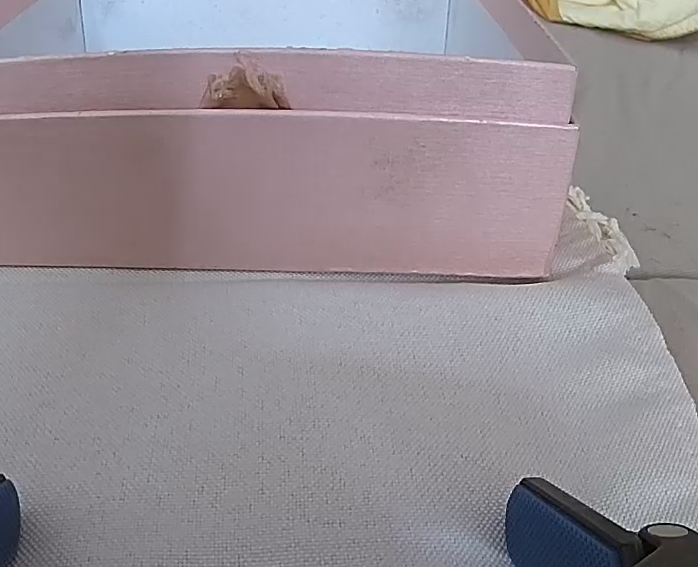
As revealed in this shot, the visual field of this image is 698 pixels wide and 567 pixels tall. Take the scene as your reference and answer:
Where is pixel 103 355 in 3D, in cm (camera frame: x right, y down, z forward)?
(-6.4, 1.9, 18.7)

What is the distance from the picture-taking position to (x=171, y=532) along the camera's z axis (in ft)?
0.476

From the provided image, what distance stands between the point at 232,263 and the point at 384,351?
5.5cm

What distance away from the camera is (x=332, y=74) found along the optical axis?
0.622 ft

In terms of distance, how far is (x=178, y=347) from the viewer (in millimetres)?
192

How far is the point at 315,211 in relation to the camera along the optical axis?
20.9 centimetres

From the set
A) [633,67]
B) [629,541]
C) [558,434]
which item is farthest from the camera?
[633,67]

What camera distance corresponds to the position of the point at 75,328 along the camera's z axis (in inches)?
7.63

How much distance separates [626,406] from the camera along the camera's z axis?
7.19 inches

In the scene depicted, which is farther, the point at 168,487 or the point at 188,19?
the point at 188,19

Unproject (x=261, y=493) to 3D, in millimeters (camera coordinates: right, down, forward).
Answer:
(-18, 45, 156)

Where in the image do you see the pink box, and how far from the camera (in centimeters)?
[238,172], 20.2 centimeters

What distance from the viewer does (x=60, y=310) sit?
0.200m

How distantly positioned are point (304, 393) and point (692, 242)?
0.352m

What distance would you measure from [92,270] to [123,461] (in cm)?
7.7

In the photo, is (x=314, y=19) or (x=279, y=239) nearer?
(x=279, y=239)

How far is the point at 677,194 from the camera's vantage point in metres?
0.482

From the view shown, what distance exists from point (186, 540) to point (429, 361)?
0.261ft
